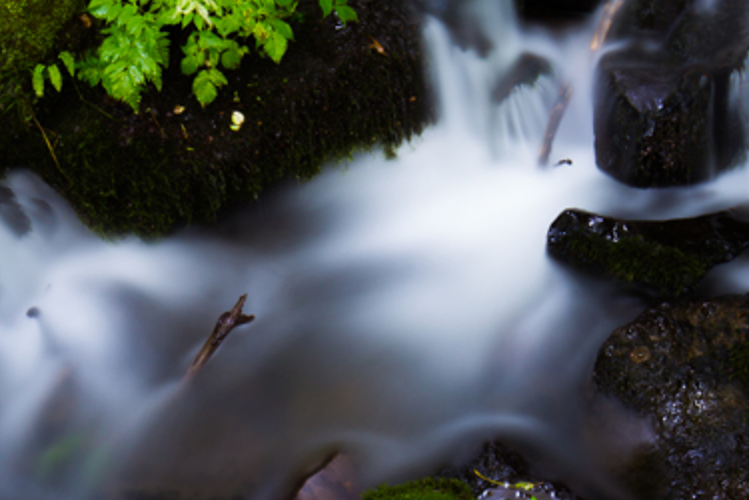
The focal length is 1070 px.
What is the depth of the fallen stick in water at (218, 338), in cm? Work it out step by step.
Edges: (184, 377), (252, 314)
Actual size ≈ 36.6 cm
Size in the image = √((252 − 184)² + (377 − 314)²) = 93 px
Distance = focal length × actual size ÷ size in the image = 1070 × 36.6 ÷ 93 = 421.1 cm
